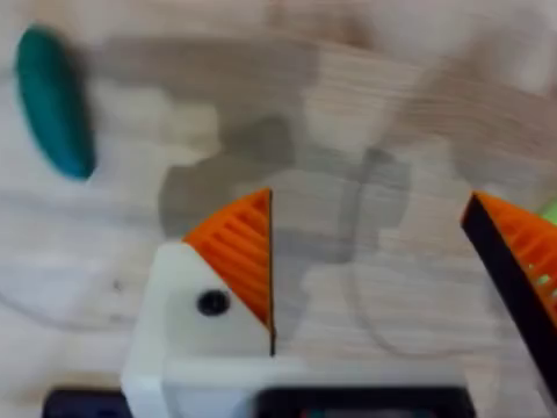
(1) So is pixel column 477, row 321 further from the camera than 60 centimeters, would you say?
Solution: No
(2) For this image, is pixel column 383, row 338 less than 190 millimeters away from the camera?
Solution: No
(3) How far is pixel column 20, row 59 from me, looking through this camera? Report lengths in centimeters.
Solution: 24.8 centimeters
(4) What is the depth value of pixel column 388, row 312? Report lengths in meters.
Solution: 0.343 meters
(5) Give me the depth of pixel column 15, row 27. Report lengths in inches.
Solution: 10.3 inches
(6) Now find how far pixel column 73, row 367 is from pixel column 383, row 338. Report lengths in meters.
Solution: 0.237 meters
